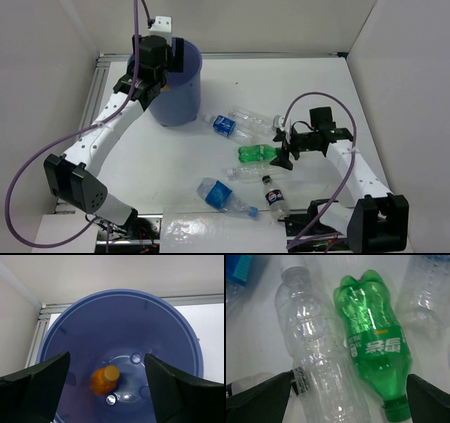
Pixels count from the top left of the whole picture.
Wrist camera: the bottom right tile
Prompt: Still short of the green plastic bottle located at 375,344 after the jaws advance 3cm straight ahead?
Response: yes

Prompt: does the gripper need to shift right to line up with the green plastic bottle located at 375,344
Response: yes

